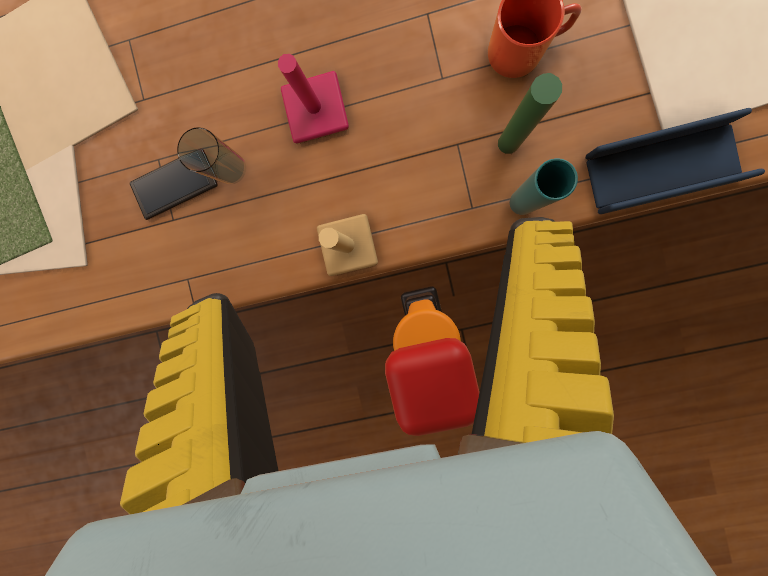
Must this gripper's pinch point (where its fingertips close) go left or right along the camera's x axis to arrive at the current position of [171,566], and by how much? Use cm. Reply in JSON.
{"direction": "left", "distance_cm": 2.1}

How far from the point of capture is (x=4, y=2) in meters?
0.680

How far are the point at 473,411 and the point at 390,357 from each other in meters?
0.048

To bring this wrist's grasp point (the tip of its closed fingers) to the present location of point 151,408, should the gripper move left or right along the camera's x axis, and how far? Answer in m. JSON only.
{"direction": "left", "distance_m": 0.051}

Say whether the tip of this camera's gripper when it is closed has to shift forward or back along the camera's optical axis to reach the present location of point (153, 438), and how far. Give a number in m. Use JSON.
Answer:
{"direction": "back", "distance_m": 0.060}

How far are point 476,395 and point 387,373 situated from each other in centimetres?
4.5

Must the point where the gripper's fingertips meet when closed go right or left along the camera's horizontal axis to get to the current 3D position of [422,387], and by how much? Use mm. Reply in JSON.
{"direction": "right", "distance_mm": 24}

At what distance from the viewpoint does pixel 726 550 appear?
4.418ft

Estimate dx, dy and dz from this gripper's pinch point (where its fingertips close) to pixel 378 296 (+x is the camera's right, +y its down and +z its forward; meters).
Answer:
(-0.016, 0.032, 1.284)

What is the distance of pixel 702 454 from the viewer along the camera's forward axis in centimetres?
134.1

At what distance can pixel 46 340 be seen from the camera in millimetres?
699

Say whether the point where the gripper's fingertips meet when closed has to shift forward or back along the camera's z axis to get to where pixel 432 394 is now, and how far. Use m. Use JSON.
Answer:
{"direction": "forward", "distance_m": 0.041}

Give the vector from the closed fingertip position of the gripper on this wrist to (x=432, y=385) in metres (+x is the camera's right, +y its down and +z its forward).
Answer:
(0.028, 0.047, 0.041)

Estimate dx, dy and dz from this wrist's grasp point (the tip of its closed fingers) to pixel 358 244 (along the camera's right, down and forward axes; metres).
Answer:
(-0.038, -0.075, 0.486)

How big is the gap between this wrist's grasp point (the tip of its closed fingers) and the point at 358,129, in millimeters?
562

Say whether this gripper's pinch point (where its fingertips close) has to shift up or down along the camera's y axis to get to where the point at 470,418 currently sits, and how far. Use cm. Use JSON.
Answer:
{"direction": "down", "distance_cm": 6.3}

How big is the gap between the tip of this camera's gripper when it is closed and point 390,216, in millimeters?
507

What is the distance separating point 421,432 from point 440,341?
4.6 cm

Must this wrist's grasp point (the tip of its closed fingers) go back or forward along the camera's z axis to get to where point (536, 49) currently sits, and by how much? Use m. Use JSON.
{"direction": "forward", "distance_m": 0.384}

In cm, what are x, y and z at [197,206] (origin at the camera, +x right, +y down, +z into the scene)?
(-33.3, -14.6, 66.2)
